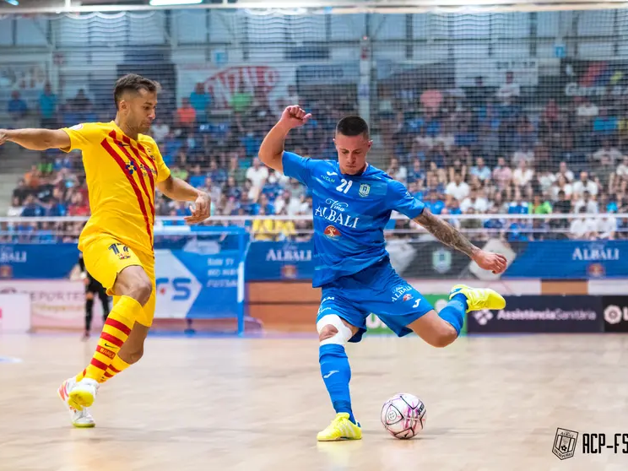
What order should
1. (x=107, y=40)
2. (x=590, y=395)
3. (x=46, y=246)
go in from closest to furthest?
(x=590, y=395), (x=46, y=246), (x=107, y=40)

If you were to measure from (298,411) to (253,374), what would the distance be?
128 inches

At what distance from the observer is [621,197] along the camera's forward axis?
18848 millimetres

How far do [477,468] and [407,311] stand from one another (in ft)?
5.38

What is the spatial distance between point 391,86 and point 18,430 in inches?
643

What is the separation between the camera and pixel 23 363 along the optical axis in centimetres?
1201

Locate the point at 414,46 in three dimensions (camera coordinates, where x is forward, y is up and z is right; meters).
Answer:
(21.64, 4.38, 2.33)

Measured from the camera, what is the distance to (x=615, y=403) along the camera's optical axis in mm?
7713

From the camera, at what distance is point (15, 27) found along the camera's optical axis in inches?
904

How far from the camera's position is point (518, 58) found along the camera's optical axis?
70.9ft

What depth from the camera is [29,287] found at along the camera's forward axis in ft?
61.1

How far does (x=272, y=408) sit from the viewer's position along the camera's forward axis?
7531 millimetres

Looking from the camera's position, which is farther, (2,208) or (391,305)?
(2,208)

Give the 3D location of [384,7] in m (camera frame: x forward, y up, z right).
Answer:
(19.80, 4.83, 1.49)

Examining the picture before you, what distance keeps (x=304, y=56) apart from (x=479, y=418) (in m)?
16.3

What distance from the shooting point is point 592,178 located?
64.9 feet

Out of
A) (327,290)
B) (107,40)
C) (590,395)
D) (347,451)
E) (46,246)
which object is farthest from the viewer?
(107,40)

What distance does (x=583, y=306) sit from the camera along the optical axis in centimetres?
1741

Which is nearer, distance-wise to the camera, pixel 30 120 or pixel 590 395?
pixel 590 395

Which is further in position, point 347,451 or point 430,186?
point 430,186

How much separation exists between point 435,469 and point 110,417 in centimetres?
303

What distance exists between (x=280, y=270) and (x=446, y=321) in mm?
11699

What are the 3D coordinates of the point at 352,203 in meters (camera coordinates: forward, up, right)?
(6.36, 0.22, 0.26)
